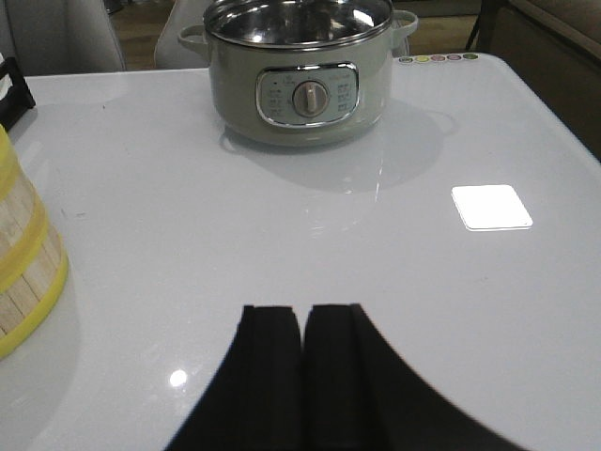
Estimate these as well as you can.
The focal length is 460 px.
Distance from camera to point (23, 25): does it exceed 210 cm? True or false? False.
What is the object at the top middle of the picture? An electric cooking pot.
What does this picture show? It shows a shiny pale tabletop with a grey-green electric cooking pot at the far side, a white square on the right, a yellow and tan rounded object at the left edge, and your dark gripper at the bottom.
Give me the range from the camera to the pot seen at (298, 80). [cm] 51.2 cm.
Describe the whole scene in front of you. You are looking across a glossy, light-coloured table that is mostly clear. An electric cooking pot with a dial on its front stands at the far side, a flat white square lies on the right, and a rounded object with yellow and tan bands is partly visible at the left edge. Your dark gripper fingers reach in from the bottom.
